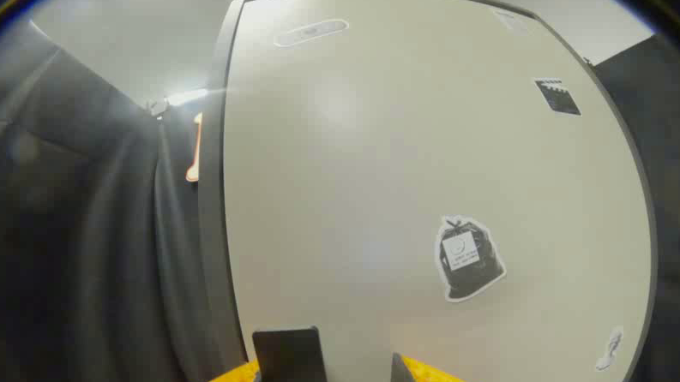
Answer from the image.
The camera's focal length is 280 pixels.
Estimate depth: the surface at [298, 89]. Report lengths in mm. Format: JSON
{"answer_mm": 207}
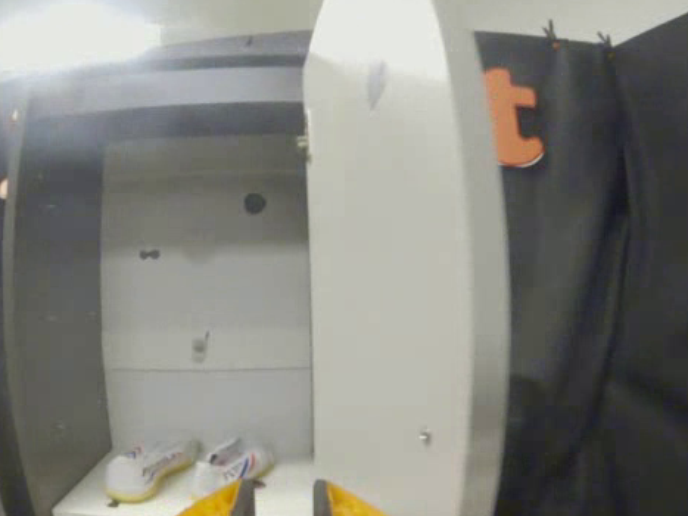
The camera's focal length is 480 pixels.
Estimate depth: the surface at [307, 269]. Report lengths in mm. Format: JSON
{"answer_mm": 803}
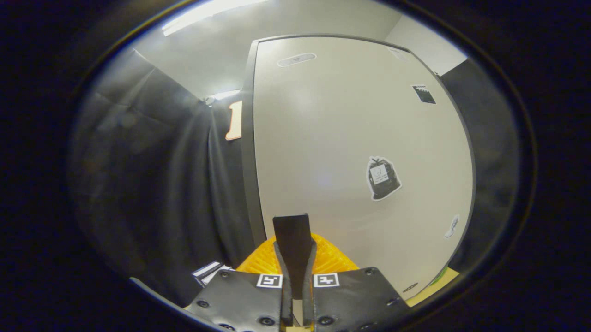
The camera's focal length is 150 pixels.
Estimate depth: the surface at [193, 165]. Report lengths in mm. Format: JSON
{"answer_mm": 941}
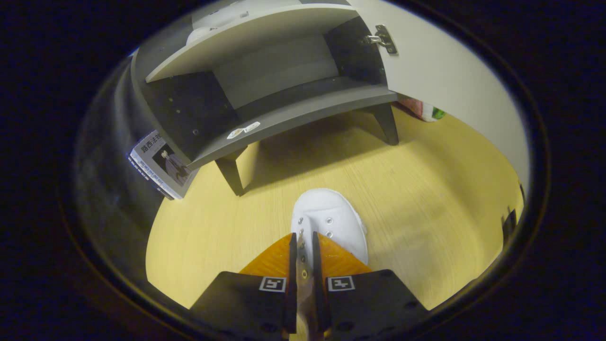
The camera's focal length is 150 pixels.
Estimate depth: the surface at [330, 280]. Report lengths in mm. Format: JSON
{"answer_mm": 66}
